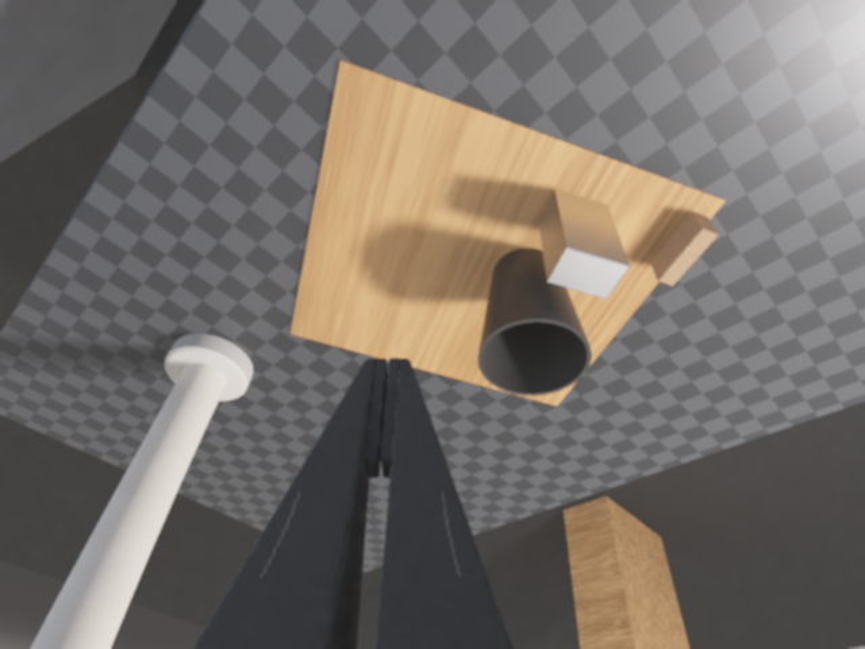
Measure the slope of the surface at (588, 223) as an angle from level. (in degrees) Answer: 90°
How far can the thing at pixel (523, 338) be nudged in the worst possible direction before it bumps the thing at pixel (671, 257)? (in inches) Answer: 2.9 inches
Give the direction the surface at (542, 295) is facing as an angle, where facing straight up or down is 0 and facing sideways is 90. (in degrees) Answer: 83°
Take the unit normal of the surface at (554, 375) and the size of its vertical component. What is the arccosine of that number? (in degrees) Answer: 83°
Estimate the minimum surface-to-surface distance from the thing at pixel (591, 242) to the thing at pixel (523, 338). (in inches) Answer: 0.6 inches
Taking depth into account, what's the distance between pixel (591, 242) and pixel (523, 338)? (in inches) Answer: 4.7 inches
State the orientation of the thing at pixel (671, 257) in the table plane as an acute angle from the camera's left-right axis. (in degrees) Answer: 70°
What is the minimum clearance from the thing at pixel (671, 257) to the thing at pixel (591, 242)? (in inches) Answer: 2.4 inches
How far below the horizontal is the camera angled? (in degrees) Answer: 47°
